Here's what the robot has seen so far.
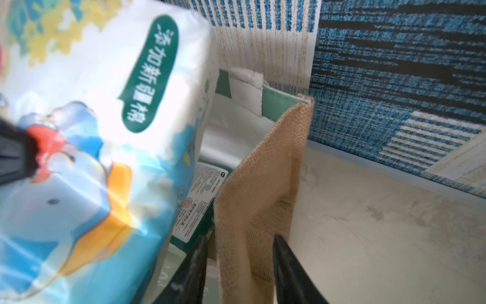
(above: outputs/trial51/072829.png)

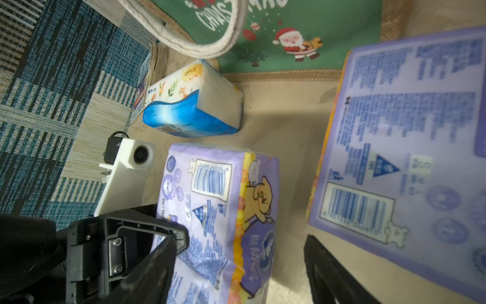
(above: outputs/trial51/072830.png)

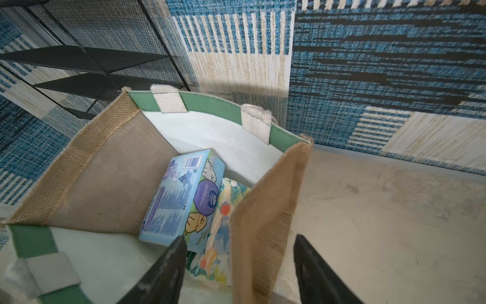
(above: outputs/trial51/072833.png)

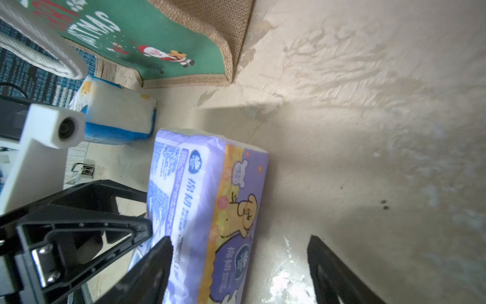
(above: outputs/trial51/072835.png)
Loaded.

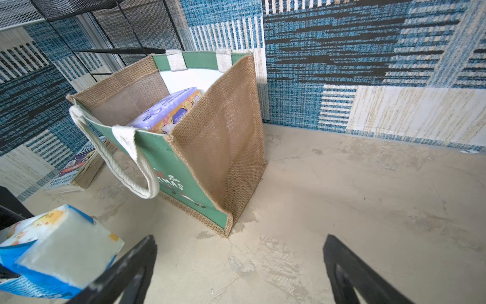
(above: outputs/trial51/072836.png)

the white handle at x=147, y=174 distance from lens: 8.4 inches.
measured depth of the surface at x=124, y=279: 2.8 inches.
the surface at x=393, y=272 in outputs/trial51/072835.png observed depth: 3.6 inches.
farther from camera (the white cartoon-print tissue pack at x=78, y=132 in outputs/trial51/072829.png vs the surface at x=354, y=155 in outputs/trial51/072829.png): The surface at x=354, y=155 in outputs/trial51/072829.png.
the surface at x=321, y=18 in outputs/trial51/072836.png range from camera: 13.1 inches.
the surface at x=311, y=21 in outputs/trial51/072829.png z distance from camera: 8.4 inches.
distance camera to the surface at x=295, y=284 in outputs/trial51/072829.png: 2.5 inches.
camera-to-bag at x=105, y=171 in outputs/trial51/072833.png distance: 9.0 inches.
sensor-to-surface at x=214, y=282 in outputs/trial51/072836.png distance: 10.7 inches.
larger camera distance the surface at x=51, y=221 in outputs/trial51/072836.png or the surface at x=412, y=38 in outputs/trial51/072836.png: The surface at x=412, y=38 in outputs/trial51/072836.png.
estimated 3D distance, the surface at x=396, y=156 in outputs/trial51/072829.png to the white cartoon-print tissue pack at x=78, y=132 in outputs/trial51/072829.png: 16.3 inches.
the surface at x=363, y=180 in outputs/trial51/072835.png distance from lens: 4.1 inches.
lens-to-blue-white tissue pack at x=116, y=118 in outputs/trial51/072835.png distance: 9.5 inches.
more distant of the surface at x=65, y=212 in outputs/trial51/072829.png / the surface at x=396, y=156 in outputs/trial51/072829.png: The surface at x=396, y=156 in outputs/trial51/072829.png.
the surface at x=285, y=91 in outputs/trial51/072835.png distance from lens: 5.7 inches.
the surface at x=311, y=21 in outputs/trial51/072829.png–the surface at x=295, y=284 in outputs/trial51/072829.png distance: 10.2 inches.
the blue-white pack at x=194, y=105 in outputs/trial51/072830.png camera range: 7.6 inches.
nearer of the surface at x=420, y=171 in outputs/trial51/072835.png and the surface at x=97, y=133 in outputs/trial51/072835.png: The surface at x=420, y=171 in outputs/trial51/072835.png.
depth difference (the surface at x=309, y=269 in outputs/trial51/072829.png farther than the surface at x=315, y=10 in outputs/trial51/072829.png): 2.0 inches.
